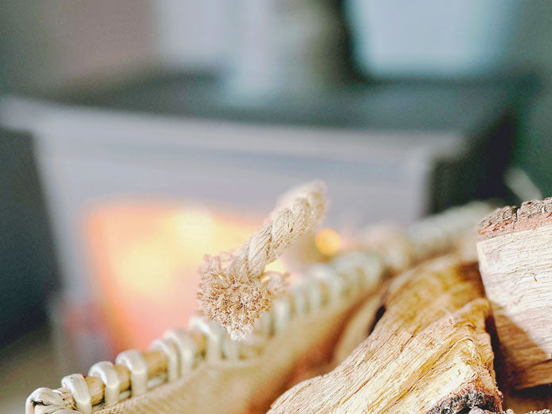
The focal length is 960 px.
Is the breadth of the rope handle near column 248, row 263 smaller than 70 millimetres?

Yes.

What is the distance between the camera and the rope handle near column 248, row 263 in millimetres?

Somewhere near 510 millimetres.

